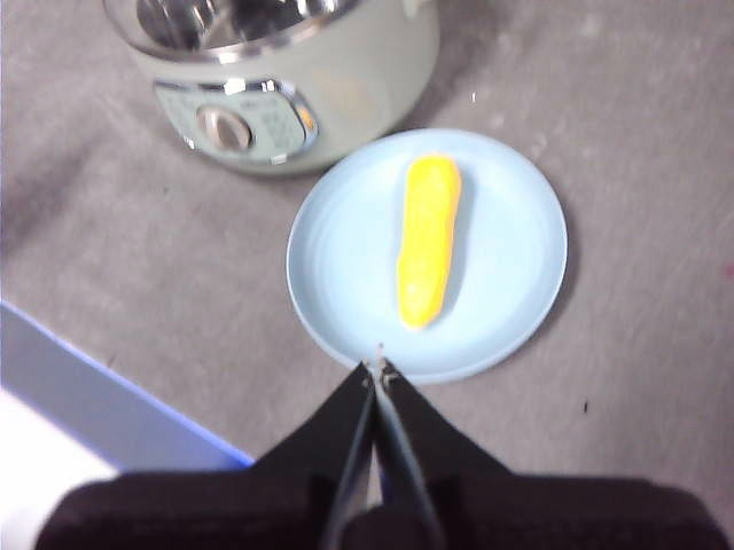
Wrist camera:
Compare the surface at (x=156, y=207) with the light-blue plate located at (x=510, y=245): which one is closer to the camera?
[1] the surface at (x=156, y=207) [2] the light-blue plate located at (x=510, y=245)
=> 2
What's the spatial distance between the light-blue plate located at (x=510, y=245) and the yellow corn located at (x=427, y=240)?
[1] 0.066 m [2] 0.031 m [3] 0.138 m
=> 1
Depth of the yellow corn located at (x=427, y=240) from the viewer?
[1] 0.358 m [2] 0.752 m
=> 1
Which one is closer to the lens, the sage-green steamer located at (x=345, y=69) or the surface at (x=606, y=450), in this image?
[1] the surface at (x=606, y=450) [2] the sage-green steamer located at (x=345, y=69)
=> 1
Which is the more distant of the surface at (x=176, y=72) and the surface at (x=78, y=284)?
[1] the surface at (x=176, y=72) [2] the surface at (x=78, y=284)
=> 2
distance camera the surface at (x=637, y=364)
[1] 0.623 m [2] 0.328 m
=> 2
Give me the difference in range between the surface at (x=90, y=56) and the surface at (x=672, y=329), the first being farther.
[1] 0.261 m [2] 0.464 m
=> 1
What's the as-the-crow-flies distance from the sage-green steamer located at (x=345, y=69) to the surface at (x=606, y=450)?
[1] 0.296 m [2] 0.138 m
=> 1
